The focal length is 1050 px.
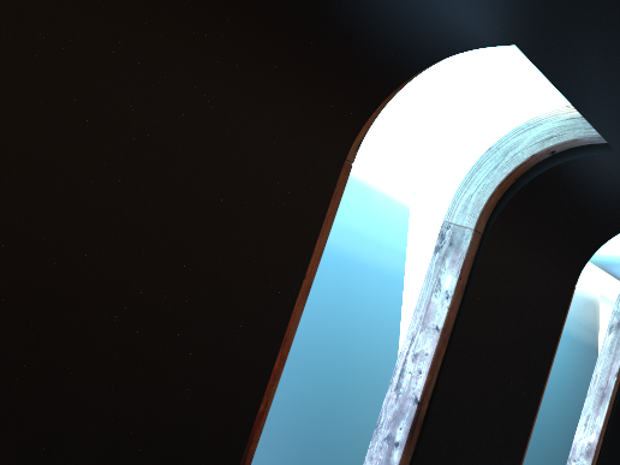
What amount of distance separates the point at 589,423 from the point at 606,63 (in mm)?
4753

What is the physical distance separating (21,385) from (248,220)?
37.0 inches

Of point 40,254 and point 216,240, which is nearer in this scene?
point 40,254

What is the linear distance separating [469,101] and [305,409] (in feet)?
6.50

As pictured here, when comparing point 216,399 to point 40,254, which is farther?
point 216,399

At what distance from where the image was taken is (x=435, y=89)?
19.4ft

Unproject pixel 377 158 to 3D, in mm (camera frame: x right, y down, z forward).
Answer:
(439, -482, 6809)

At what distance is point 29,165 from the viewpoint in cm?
271

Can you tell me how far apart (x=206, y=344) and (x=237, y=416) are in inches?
15.3

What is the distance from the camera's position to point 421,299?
203 inches

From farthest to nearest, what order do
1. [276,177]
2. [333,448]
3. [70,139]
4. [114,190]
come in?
[333,448] → [276,177] → [114,190] → [70,139]

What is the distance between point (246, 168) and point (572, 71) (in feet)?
4.32

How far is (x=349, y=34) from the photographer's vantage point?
3.45 metres

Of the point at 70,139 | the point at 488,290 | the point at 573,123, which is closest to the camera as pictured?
the point at 70,139

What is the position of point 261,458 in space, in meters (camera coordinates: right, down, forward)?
(-0.24, 1.16, 5.66)

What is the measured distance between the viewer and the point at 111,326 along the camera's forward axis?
313cm

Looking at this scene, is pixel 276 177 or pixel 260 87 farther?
pixel 276 177

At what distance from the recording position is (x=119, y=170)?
2974 millimetres

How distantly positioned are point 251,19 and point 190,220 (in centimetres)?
64

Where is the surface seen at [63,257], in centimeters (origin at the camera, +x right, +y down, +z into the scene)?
(-66, 6, 290)

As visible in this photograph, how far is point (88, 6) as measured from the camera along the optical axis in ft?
8.89

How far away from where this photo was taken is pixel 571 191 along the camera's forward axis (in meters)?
5.45

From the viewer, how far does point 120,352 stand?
3.19 metres
